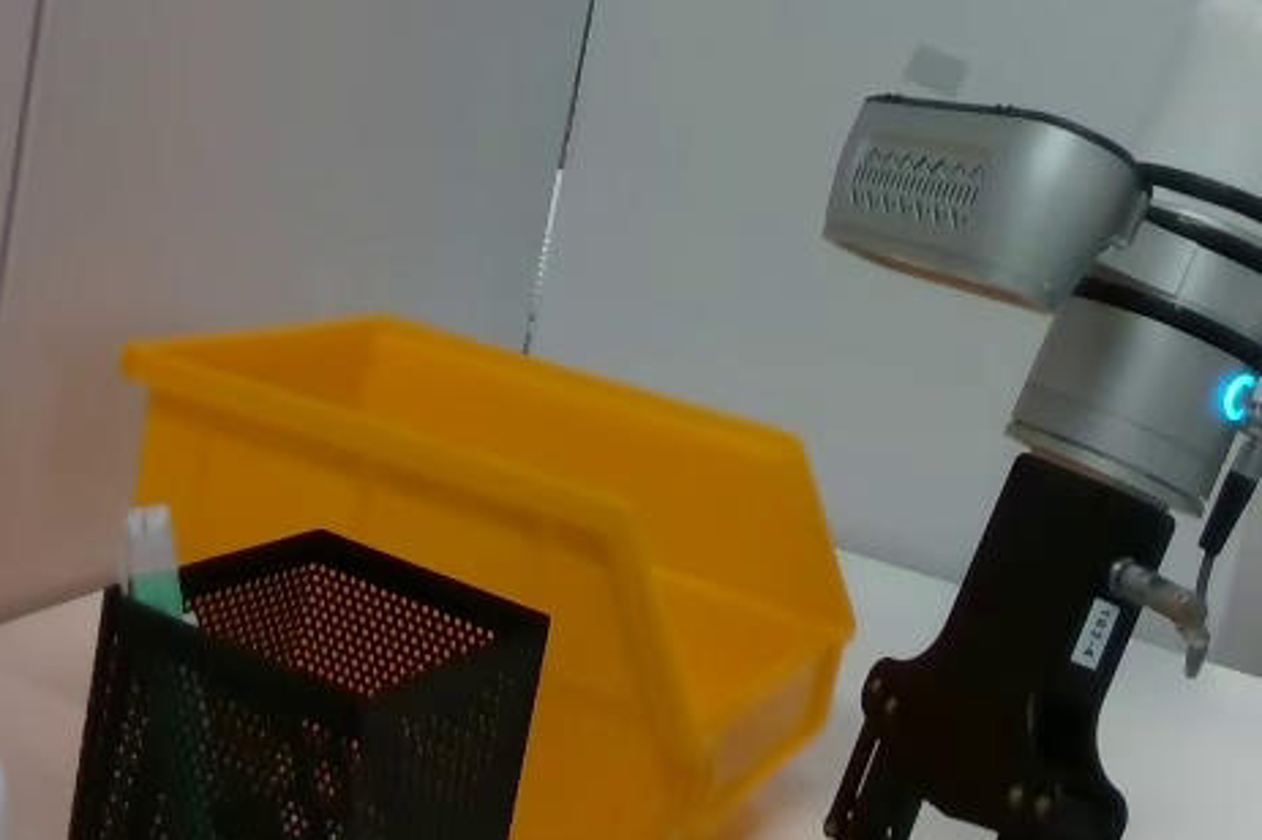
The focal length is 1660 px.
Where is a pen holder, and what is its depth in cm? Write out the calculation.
Position in the image: (312, 748)
Edge pixels: (87, 706), (519, 767)
Apparent span = √((519 − 87)² + (767 − 706)²) = 436 px
Physical span ≈ 9.5 cm
Depth = focal length × physical span ÷ apparent span = 1660 × 9.5 ÷ 436 = 36.2 cm
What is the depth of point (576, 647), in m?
0.46
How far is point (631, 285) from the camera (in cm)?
89.9
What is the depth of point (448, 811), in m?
0.36
